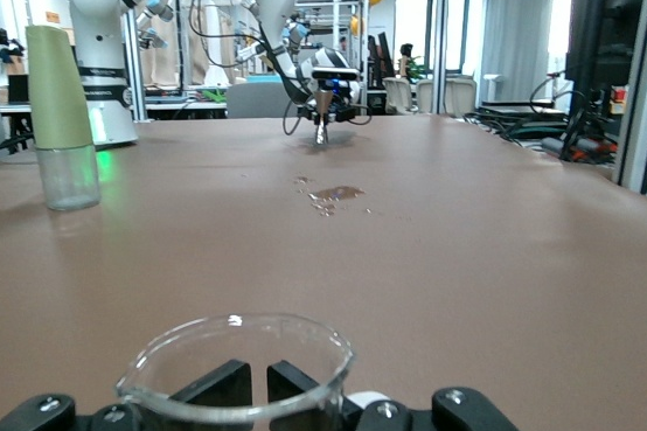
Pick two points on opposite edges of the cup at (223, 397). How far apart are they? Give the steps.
Actual size ≈ 5.4 cm
Opposite edges: (120, 397), (342, 397)
Size in pixels = 342 - 120 = 222 px
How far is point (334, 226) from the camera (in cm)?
52.8
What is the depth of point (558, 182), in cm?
68.2
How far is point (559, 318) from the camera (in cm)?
32.1
